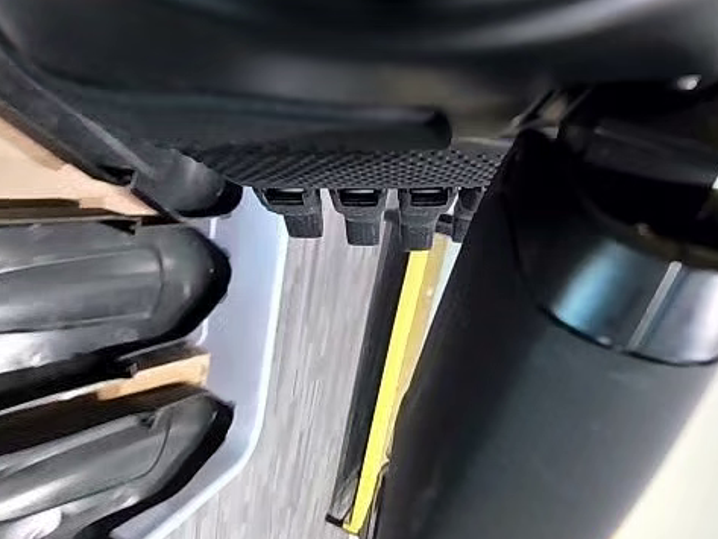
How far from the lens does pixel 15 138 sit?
319 mm

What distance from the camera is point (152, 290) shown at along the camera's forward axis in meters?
0.425

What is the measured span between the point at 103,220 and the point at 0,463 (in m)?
0.181

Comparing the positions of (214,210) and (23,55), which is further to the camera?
(214,210)

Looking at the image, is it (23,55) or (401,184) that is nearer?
(23,55)

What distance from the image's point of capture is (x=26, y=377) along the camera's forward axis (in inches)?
13.97

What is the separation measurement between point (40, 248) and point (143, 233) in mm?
82

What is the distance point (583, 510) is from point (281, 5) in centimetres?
7.1

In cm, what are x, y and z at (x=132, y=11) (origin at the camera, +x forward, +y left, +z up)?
(4.7, 2.2, 2.5)

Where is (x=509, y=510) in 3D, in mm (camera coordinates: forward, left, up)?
(61, -21, -33)

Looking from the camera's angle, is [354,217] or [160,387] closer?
[354,217]

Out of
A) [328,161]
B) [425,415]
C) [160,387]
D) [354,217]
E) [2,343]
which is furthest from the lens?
[160,387]

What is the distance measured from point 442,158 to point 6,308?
0.352 metres

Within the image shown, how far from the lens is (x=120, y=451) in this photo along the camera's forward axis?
0.398 meters

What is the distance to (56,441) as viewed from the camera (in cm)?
34.5

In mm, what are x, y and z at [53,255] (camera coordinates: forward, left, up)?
(347, 218, 9)

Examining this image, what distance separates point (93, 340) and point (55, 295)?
0.185 ft

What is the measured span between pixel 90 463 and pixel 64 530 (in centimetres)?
5.5

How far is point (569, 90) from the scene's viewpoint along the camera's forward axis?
4.9 cm

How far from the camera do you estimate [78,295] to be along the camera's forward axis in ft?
1.197

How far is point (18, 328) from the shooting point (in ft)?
1.106

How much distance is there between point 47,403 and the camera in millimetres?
379

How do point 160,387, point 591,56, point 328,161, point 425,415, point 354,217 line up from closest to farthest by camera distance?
point 591,56, point 425,415, point 328,161, point 354,217, point 160,387
